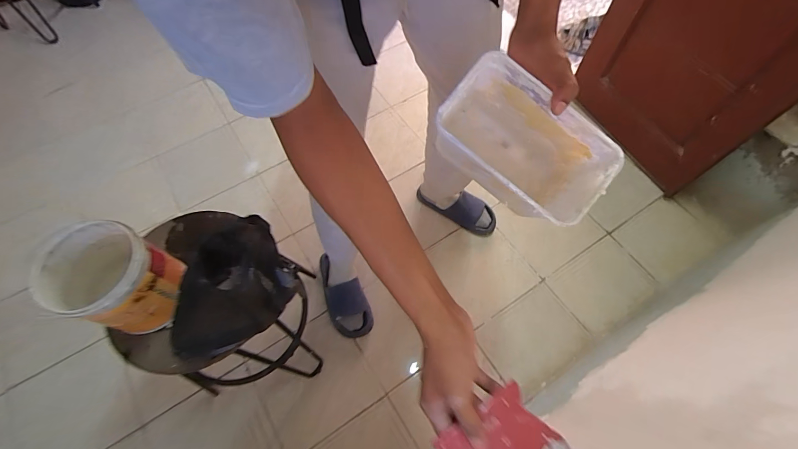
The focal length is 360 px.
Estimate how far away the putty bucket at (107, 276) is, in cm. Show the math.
Edges: (33, 263), (176, 301)
Physical span: about 25.7 cm
Span in pixels = sqrt((176 - 33)^2 + (301 - 263)^2) = 148 px
Depth = focal length * physical span / span in pixels = 360 * 25.7 / 148 = 62.5 cm
